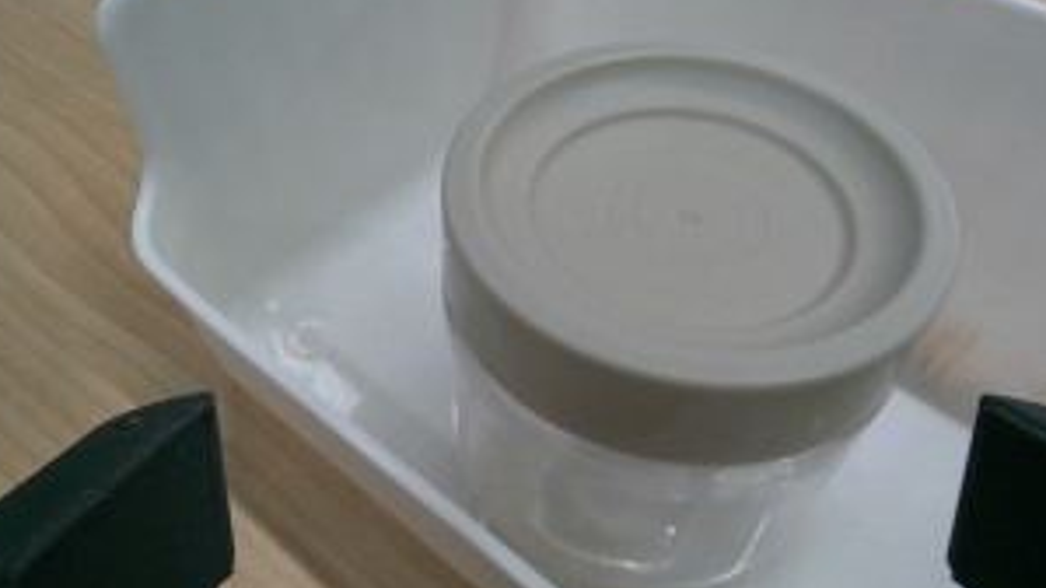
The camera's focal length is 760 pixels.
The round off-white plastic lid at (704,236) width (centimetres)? 7.1 centimetres
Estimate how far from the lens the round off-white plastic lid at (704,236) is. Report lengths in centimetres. 12.0 centimetres
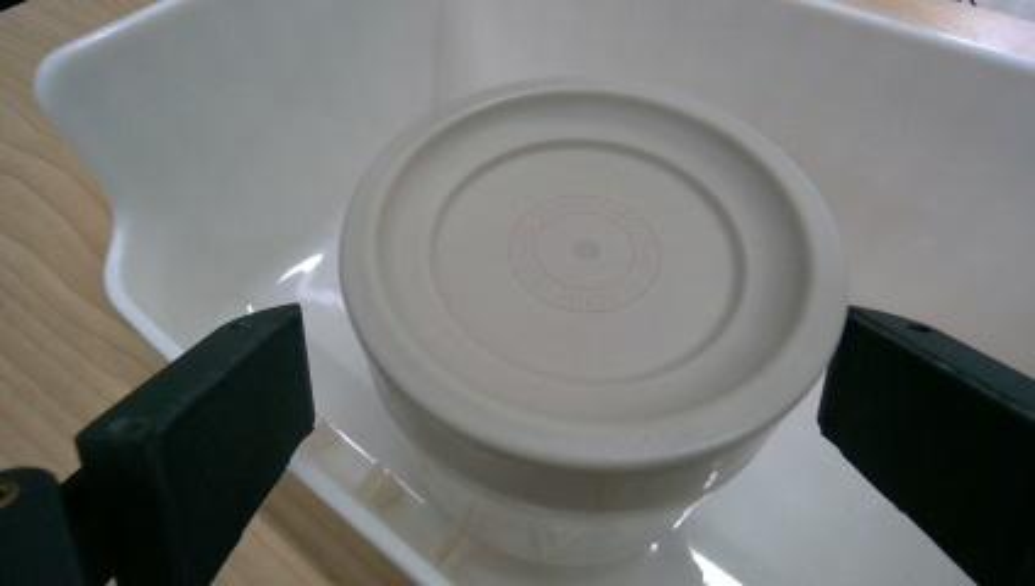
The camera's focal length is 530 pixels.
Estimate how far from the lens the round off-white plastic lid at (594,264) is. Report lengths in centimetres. 8.8 centimetres
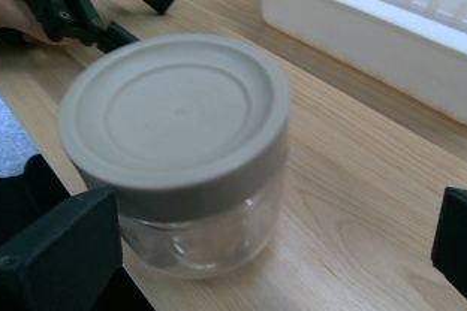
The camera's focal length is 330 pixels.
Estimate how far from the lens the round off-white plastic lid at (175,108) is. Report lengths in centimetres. 11.8 centimetres
